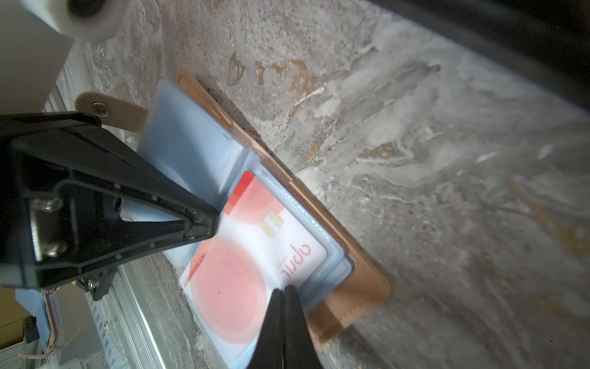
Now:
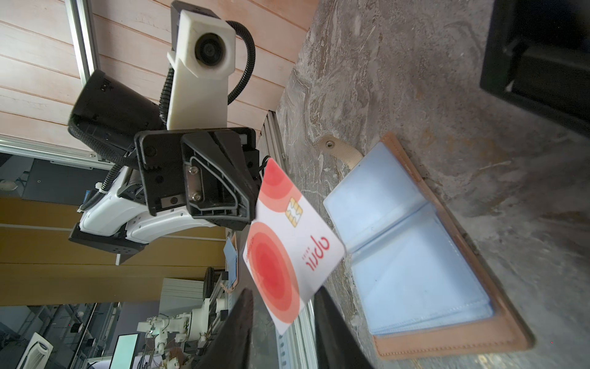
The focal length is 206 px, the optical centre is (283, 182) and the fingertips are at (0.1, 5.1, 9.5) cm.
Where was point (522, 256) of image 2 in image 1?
[347, 212]
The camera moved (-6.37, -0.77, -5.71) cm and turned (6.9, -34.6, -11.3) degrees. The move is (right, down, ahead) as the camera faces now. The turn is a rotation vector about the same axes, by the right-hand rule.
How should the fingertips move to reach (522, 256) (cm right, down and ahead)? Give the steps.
Match in image 1: (347, 212)
Lens distortion: small
Corrected for the turn = (347, 212) rotated by (-6.9, 34.6, 11.3) degrees = (534, 299)
Disparity in y = 299 - 256 = 43 px
Pixels from centre = 299 - 182 = 117 px
Depth = (focal length × move down - pixels from centre × move ahead) / disparity = (206 × (-0.77) - 117 × (-5.71)) / 43 = (-158.62 - (-668.07)) / 43 = 509.45 / 43 = 11.8 cm
Right of the camera ≈ 13.8 cm
Down from the camera ≈ 4.0 cm
From the fingertips = (right, down, depth) - fingertips = (13.8, 4.0, 11.8) - (0.1, 5.1, 9.5) = (13.7, -1.1, 2.3) cm
Would closing now pinch that exact spot? no
